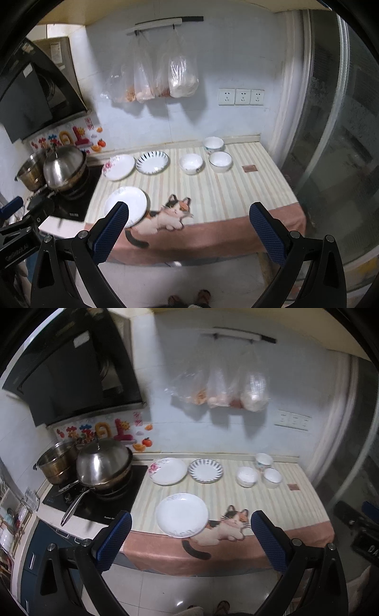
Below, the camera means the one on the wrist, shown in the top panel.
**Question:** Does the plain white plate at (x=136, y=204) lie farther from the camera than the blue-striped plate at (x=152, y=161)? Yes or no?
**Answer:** no

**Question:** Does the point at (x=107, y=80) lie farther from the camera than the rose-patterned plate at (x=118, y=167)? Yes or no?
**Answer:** no

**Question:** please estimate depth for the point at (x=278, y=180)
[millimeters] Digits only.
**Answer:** 597

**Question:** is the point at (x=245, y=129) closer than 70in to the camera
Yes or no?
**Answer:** yes

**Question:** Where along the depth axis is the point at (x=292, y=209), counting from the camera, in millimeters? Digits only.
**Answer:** 472

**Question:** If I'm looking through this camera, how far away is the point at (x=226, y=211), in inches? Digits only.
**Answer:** 20.4

